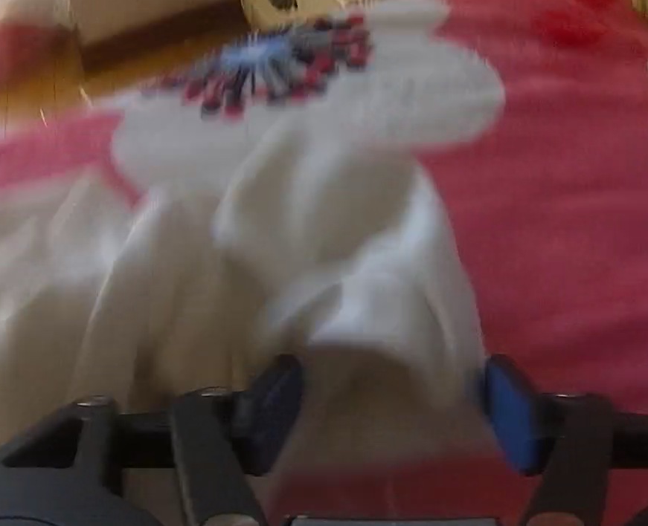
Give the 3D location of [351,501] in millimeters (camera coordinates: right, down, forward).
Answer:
(6, 67, 147)

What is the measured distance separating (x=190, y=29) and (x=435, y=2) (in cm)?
101.5

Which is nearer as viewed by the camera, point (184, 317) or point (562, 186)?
point (184, 317)

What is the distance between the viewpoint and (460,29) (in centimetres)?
29.3

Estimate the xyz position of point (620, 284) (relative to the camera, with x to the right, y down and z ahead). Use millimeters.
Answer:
(116, 10, 196)

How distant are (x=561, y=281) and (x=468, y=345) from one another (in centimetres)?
8.6

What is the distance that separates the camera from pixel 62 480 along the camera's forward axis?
0.216 feet

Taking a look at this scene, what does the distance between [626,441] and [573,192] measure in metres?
0.17

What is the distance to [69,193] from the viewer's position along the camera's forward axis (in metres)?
0.20

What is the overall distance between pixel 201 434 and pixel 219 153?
7.23 inches

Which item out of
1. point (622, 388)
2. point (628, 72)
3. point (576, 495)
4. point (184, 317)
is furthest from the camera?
point (628, 72)

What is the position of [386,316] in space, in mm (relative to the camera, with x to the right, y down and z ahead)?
(15, 13, 134)

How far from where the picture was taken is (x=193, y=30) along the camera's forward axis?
3.883 feet

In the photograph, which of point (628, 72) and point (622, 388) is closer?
point (622, 388)

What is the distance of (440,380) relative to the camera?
131 mm

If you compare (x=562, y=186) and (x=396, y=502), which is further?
(x=562, y=186)

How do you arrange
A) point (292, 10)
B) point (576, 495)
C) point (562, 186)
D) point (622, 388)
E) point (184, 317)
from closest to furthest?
point (576, 495) < point (184, 317) < point (622, 388) < point (562, 186) < point (292, 10)

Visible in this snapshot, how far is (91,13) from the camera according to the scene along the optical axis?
1.06m

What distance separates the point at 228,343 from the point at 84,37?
1.20 metres

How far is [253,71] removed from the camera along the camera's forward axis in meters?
0.28

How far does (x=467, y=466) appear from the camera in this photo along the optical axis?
0.16 meters

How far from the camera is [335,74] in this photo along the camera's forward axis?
27.7cm

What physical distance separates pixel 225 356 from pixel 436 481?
0.07m
